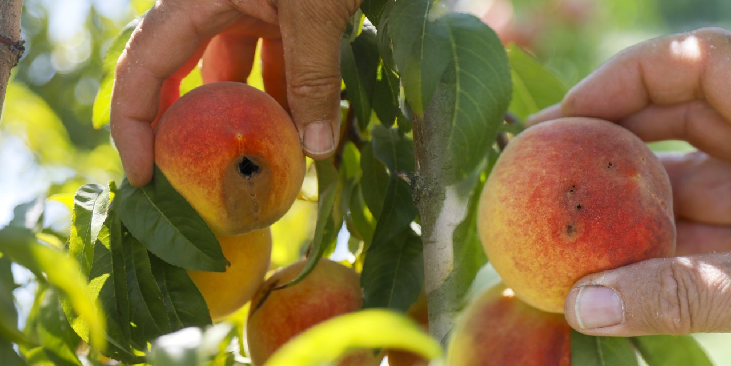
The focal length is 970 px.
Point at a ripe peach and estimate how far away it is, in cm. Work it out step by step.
Pixel: (572, 208)
Endpoints: (486, 250), (660, 164)
Span in the image = √((660 - 486)² + (250 - 164)²) = 194 px
Physical span ≈ 7.1 cm
Distance from the camera = focal length · physical span / span in the image = 970 · 7.1 / 194 = 35.5 cm
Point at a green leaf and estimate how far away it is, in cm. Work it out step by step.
Pixel: (469, 96)
Endpoints: (457, 180), (477, 19)
Span in the image = √((477 - 457)² + (180 - 19)²) = 162 px
Physical span ≈ 5.7 cm
Distance from the camera = focal length · physical span / span in the image = 970 · 5.7 / 162 = 34.1 cm
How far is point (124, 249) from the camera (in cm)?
35.2
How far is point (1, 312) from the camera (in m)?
0.249
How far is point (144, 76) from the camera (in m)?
0.366
